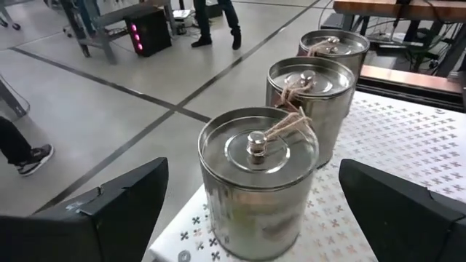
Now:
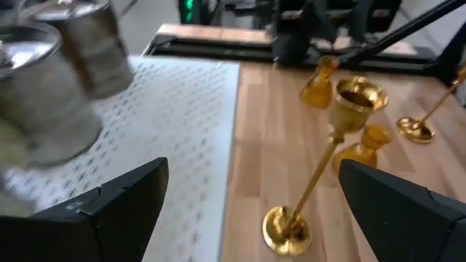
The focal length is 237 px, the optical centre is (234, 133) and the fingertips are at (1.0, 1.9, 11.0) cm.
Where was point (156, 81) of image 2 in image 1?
[372, 115]
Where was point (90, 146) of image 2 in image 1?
[326, 163]
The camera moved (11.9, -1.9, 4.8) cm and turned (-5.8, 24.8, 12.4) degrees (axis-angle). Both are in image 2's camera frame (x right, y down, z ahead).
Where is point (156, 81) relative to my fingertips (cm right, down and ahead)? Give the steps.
Match in image 1: (372, 115)
Lens distortion: small
Without the rotation = (372, 115) rotated by (5.8, -24.8, -12.4) degrees = (250, 79)
Shift in x = 250 - 156 = 94 px
Pixels from centre = 250 - 234 = 16 px
Depth = (focal length * move right - pixels from centre * move ahead) / shift = (237 * 11.9 - 16 * 4.8) / 94 = (2820.3 - 76.8) / 94 = 2743.5 / 94 = 29.2 cm
Right of the camera = (x - centre x) * depth / focal length = (156 - 234) * 29.2 / 237 = -9.6 cm
Down from the camera = (y - centre y) * depth / focal length = (81 - 133) * 29.2 / 237 = -6.4 cm
From the fingertips = (right, down, depth) - fingertips = (-9.6, -6.4, 29.2) - (1.0, 1.9, 11.0) = (-10.6, -8.3, 18.2) cm
If I closed now, would that point be between the fingertips? no
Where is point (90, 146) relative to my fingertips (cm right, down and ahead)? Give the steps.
Match in image 1: (326, 163)
Lens distortion: small
Without the rotation = (326, 163) rotated by (5.8, -24.8, -12.4) degrees = (221, 129)
Shift in x = 221 - 90 = 131 px
Pixels from centre = 221 - 234 = -13 px
Depth = (focal length * move right - pixels from centre * move ahead) / shift = (237 * 11.9 - (-13) * 4.8) / 131 = (2820.3 - (-62.4)) / 131 = 2882.7 / 131 = 22.0 cm
Right of the camera ~ -13.6 cm
Down from the camera ~ 1.3 cm
From the fingertips = (right, down, depth) - fingertips = (-13.6, 1.3, 22.0) - (1.0, 1.9, 11.0) = (-14.6, -0.6, 11.0) cm
If I closed now, would that point be between the fingertips? no
